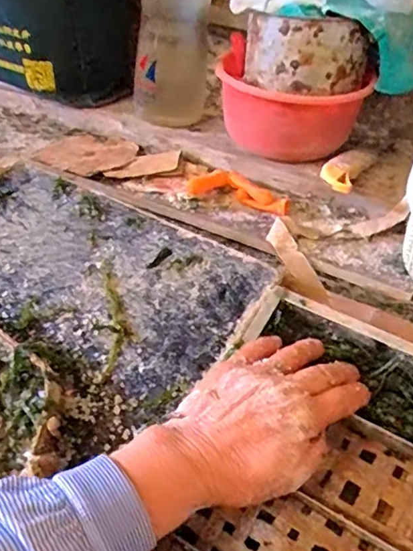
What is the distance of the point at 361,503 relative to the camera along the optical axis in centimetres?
35.8

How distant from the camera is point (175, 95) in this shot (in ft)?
2.234

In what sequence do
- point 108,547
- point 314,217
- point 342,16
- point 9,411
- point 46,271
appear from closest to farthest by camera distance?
1. point 108,547
2. point 9,411
3. point 46,271
4. point 342,16
5. point 314,217

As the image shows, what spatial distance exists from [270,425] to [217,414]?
1.34 inches

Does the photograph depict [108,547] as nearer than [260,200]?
Yes

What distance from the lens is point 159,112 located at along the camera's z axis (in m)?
0.680

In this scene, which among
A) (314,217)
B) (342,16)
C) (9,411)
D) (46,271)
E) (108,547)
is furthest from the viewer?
(314,217)

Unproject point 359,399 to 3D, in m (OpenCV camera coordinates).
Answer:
(0.105, 0.085, 0.374)

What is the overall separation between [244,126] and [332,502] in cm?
41.0

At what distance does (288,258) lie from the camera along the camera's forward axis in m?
0.529

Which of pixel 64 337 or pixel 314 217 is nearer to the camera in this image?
pixel 64 337

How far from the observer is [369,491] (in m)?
0.362

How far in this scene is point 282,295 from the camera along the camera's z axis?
0.431 metres

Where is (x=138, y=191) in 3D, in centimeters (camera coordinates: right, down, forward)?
(-7.9, -9.8, 61.5)

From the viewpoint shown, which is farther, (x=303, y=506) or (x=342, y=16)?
(x=342, y=16)

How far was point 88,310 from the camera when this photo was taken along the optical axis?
0.450 meters

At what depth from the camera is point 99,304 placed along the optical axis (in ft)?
1.479

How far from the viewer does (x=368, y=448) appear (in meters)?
0.381

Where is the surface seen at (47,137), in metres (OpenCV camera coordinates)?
(-0.222, -0.192, 0.731)

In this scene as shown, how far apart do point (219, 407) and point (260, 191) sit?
317 millimetres

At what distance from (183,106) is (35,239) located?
0.304 m

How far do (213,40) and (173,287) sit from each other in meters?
0.459

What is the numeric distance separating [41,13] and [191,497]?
622 mm
